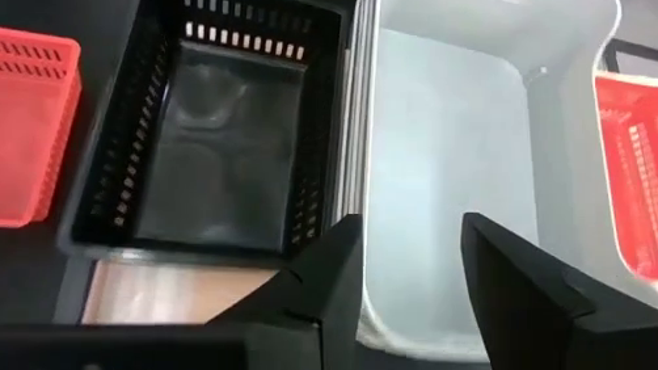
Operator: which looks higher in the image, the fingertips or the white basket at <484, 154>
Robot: the white basket at <484, 154>
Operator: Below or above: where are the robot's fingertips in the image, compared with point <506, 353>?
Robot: above
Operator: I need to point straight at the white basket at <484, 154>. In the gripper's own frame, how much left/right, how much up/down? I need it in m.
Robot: 0.057 metres to the right, 0.037 metres down
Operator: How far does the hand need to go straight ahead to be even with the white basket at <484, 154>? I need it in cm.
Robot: 17.7 centimetres
